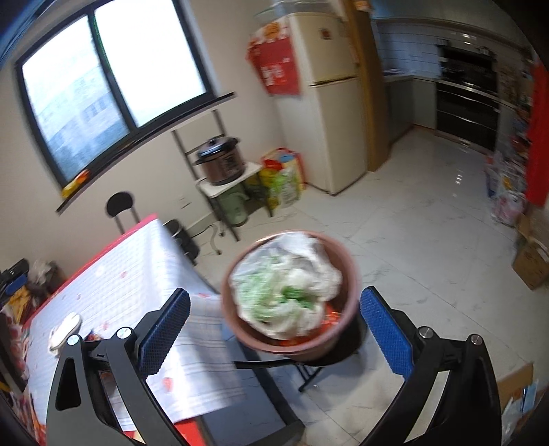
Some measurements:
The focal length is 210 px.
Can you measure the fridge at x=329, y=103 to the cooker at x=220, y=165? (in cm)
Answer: 79.8 cm.
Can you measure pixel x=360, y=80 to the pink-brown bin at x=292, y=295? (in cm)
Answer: 158.9 cm.
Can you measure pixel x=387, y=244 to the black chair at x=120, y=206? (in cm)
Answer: 158.8 cm.
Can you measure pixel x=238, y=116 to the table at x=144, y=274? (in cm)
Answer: 144.3 cm.
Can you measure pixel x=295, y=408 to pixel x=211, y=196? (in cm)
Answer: 123.2 cm.
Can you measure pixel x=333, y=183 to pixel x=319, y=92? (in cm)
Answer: 67.1 cm.
